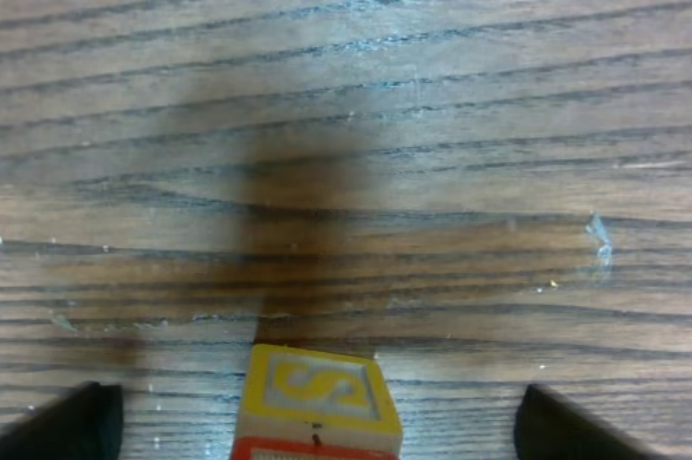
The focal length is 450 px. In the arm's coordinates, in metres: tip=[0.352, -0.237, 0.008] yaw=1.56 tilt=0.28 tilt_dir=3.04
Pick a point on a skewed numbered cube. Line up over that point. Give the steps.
Skewed numbered cube: pixel (318, 401)
Spot straight below the gripper: (297, 409)
Gap right in the picture ≈ 0.004 m
Gap up in the picture ≈ 0.005 m
Picture right, in the arm's axes = (cos(yaw), sin(yaw)) = (cos(1.56), sin(1.56)) = (0.011, 1.000)
Picture up, in the arm's axes = (-sin(yaw), cos(yaw)) = (-1.000, 0.011)
Move = gap right × picture right + gap up × picture up = 0.004 × (0.011, 1.000) + 0.005 × (-1.000, 0.011) = (-0.005, 0.004) m
Target = tip + move = (0.352, -0.237) + (-0.005, 0.004) = (0.347, -0.233) m
Length of the move = √((-0.005)² + 0.004²) = 0.006 m
Lined up to begin with (within 0.02 m)? 0.006 < 0.02, so yes
